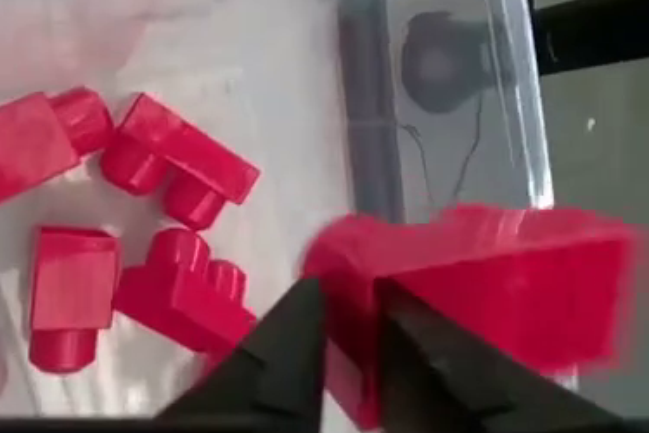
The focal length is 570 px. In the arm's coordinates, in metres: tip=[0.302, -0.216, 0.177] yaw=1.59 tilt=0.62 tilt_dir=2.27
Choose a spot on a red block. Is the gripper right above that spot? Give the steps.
Red block: pixel (481, 295)
Going straight down, the gripper lands at: (146, 265)
Offset right in the image ≈ 0.019 m
Offset up in the image ≈ 0.004 m
Image right, in the arm's axes = (cos(yaw), sin(yaw)) = (cos(1.59), sin(1.59)) = (-0.019, 1.000)
Image up, in the arm's axes = (-sin(yaw), cos(yaw)) = (-1.000, -0.019)
Move = offset right × image right + offset up × image up = 0.019 × (-0.019, 1.000) + 0.004 × (-1.000, -0.019) = (-0.004, 0.019) m
Target = tip + move = (0.302, -0.216) + (-0.004, 0.019) = (0.298, -0.197) m
Distance to move = √((-0.004)² + 0.019²) = 0.019 m
Lined up (within 0.02 m)? 0.019 < 0.02, so yes
